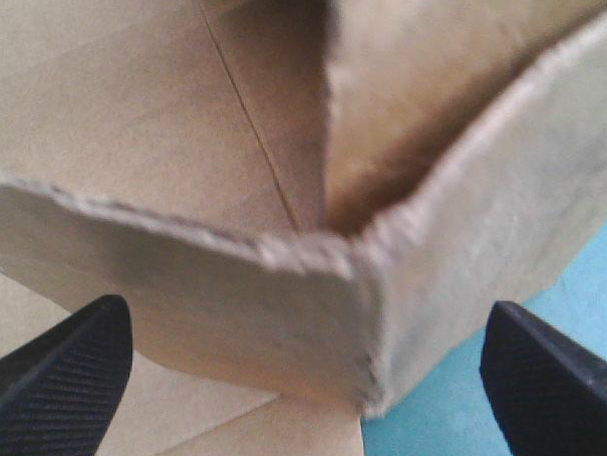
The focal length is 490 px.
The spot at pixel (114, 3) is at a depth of 354 millimeters.
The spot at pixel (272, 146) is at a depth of 286 millimeters.
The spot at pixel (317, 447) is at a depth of 220 millimeters.
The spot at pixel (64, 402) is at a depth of 94 millimeters.
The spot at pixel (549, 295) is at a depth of 233 millimeters.
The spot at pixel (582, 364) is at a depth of 92 millimeters.
